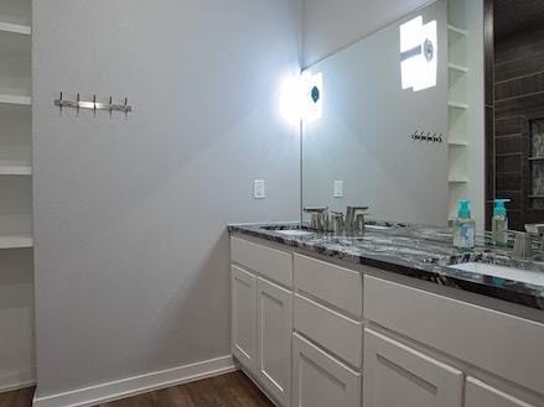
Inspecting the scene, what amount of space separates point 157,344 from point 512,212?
6.20 feet

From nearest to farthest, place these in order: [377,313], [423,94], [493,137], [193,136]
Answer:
1. [377,313]
2. [493,137]
3. [423,94]
4. [193,136]

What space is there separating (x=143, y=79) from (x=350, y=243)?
1435 millimetres

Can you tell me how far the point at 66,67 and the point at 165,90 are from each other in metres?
0.50

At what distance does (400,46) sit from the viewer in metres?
1.90

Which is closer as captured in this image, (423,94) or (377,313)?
(377,313)

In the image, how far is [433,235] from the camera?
171 centimetres

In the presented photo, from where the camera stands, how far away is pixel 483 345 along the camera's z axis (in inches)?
34.2

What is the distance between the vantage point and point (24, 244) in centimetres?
180

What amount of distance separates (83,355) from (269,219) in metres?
1.30

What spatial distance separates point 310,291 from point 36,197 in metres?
1.41

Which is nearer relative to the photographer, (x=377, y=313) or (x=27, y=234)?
(x=377, y=313)

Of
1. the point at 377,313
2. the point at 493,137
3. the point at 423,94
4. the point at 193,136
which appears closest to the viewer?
the point at 377,313

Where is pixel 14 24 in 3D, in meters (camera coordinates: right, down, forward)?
(-1.38, -0.96, 1.93)

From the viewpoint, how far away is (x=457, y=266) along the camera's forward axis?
4.02 ft

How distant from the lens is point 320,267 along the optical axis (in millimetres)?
1447

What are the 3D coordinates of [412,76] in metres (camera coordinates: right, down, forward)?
(0.71, -0.65, 1.87)

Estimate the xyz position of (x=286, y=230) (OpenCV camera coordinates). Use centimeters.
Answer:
(9, 16, 225)

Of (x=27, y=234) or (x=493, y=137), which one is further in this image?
(x=27, y=234)

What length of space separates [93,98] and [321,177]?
1.42m

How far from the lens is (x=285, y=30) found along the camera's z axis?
2506mm

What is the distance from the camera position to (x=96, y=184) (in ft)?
6.33

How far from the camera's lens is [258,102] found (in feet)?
7.83
